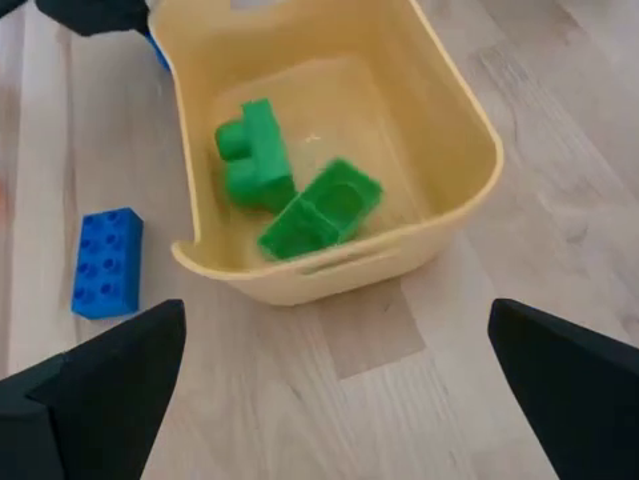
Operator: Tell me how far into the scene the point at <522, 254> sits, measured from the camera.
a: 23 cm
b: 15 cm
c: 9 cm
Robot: a
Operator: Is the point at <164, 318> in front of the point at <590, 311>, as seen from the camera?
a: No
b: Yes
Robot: b
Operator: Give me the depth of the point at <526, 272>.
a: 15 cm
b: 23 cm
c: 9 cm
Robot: b
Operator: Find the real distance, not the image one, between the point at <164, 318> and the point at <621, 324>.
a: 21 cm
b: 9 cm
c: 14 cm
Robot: a
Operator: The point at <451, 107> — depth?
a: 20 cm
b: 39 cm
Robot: a
